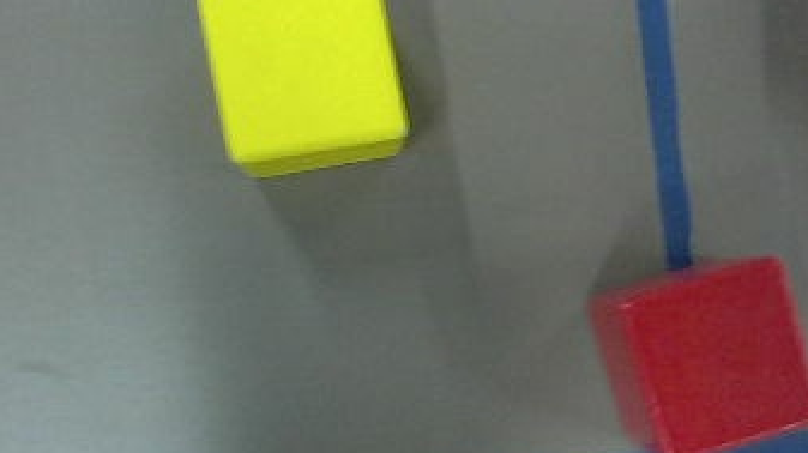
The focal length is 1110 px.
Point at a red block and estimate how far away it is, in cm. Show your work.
Location: (706, 353)
Endpoints: (682, 273), (731, 446)
Size in the image = √((731 - 682)² + (446 - 273)²) = 180 px
True size ≈ 5.0 cm
Depth = focal length × true size / size in the image = 1110 × 5.0 / 180 = 30.8 cm
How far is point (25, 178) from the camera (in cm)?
34.8
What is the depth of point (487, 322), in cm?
35.8
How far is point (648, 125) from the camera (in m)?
0.359
